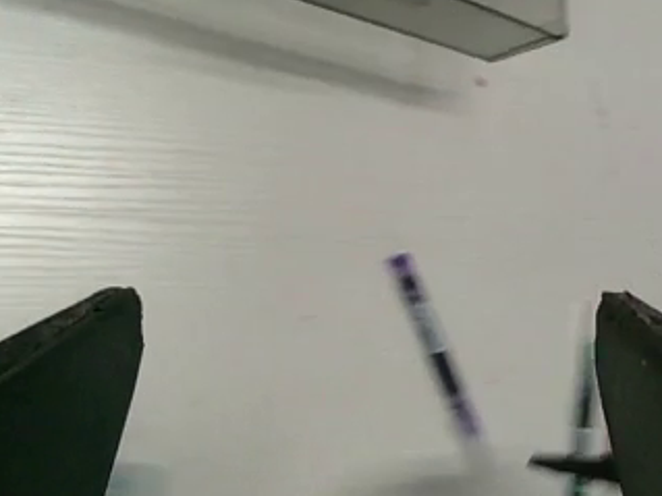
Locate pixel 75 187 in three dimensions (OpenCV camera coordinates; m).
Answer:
(-0.112, -0.027, 0.367)

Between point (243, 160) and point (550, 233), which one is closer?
point (243, 160)

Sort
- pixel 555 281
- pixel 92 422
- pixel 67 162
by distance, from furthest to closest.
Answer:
pixel 555 281 > pixel 67 162 > pixel 92 422

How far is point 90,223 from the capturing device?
369 mm

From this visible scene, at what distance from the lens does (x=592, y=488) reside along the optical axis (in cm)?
51.4

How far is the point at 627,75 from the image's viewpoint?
22.38 inches

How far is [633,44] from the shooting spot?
57.6cm

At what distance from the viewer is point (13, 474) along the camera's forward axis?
0.106m

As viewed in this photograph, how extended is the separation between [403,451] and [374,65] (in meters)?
0.213

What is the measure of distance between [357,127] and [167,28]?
114 mm

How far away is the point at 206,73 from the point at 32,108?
0.276 ft

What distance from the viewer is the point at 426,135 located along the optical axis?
46.9 centimetres

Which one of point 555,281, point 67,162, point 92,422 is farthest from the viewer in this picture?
point 555,281

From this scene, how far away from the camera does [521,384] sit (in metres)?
0.491

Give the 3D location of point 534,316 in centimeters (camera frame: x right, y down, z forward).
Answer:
(12.7, 4.2, 50.1)

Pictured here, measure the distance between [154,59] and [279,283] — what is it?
0.124 metres

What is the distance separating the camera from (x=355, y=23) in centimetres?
45.0

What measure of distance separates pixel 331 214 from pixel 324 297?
4.4 centimetres

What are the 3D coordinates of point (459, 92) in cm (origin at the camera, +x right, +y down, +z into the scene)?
(7.8, -9.4, 48.5)

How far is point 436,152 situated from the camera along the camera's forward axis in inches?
18.57

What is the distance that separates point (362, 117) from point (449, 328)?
5.11 inches

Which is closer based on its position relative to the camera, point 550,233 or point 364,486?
point 364,486
